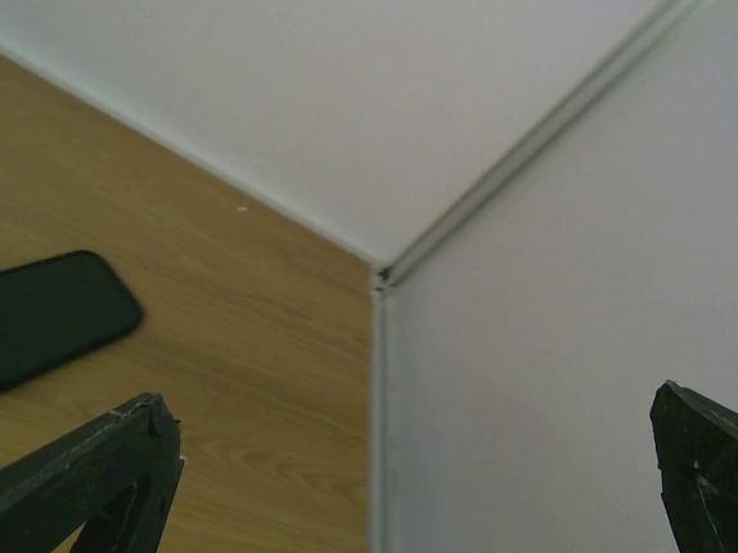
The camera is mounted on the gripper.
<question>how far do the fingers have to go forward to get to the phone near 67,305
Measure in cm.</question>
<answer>21.8</answer>
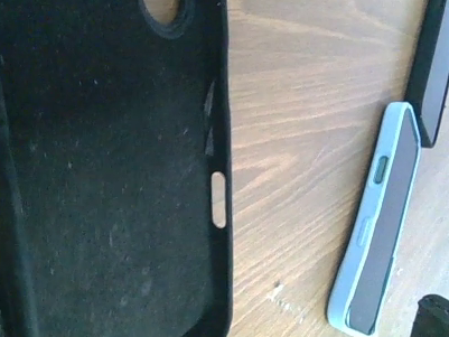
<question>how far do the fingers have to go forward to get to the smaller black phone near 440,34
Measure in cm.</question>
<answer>27.1</answer>
